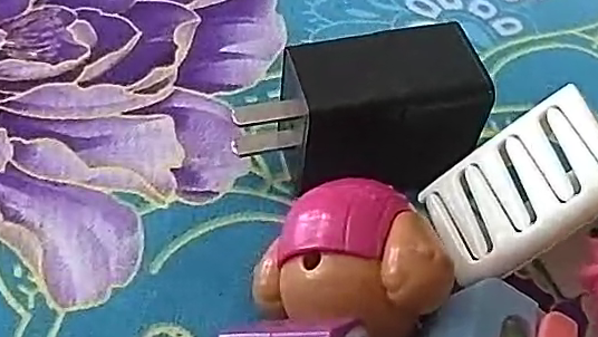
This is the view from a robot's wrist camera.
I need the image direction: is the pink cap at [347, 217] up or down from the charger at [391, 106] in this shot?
Down
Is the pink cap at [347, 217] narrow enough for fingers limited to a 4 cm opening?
Yes
